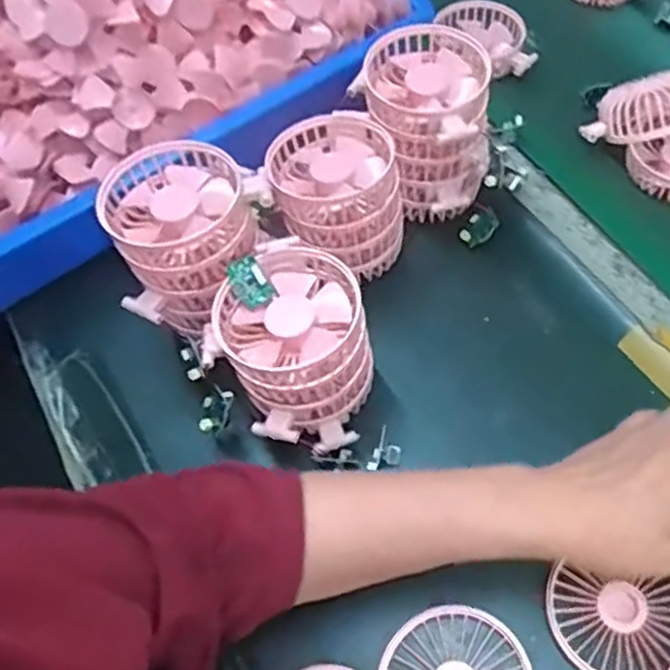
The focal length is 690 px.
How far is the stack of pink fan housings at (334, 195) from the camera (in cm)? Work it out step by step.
Edge pixels: (358, 111), (358, 277)
Actual span: about 12.7 cm
Apparent span = 277 - 111 = 166 px
Depth = focal length * actual span / apparent span = 690 * 12.7 / 166 = 52.8 cm
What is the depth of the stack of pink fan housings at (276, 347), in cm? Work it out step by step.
Edge pixels: (284, 239), (284, 441)
Actual span: about 13.5 cm
Apparent span = 441 - 239 = 202 px
Depth = focal length * actual span / apparent span = 690 * 13.5 / 202 = 46.1 cm
